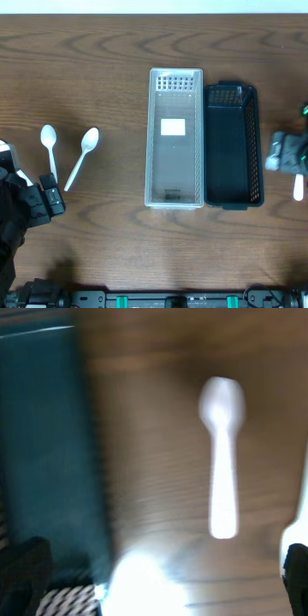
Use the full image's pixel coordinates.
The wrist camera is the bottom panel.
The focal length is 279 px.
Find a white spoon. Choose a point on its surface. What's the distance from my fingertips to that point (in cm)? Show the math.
Where the fingertips would meet: pixel (165, 562), depth ≈ 9.5 cm
White spoon: pixel (221, 453), depth ≈ 28.7 cm
Ahead = object depth - fingertip depth = 28.7 - 9.5 = 19.2 cm
Right of the fingertips ≈ 5.8 cm
Down from the fingertips ≈ -4.2 cm
Distance = √(ahead² + right² + down²) = √(19.2² + 5.8² + (-4.2)²) = 20.5 cm
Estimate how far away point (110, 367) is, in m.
0.290
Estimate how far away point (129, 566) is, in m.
0.287
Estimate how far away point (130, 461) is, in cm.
28.8
